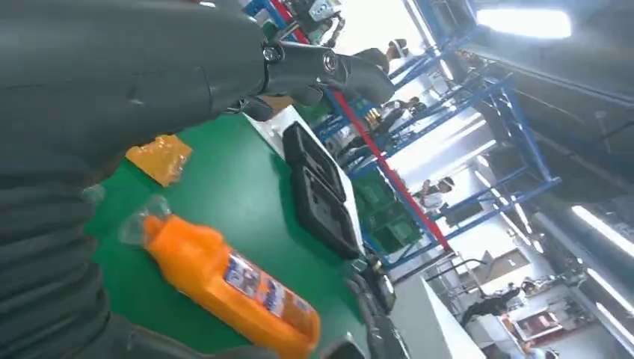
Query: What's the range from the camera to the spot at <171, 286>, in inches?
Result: 14.1 inches.
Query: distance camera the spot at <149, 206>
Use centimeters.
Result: 38.0 centimeters.
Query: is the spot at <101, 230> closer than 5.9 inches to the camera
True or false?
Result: False.
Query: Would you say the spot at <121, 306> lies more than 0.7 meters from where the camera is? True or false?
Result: False.
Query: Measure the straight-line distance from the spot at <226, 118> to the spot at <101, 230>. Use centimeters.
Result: 43.9 centimeters.
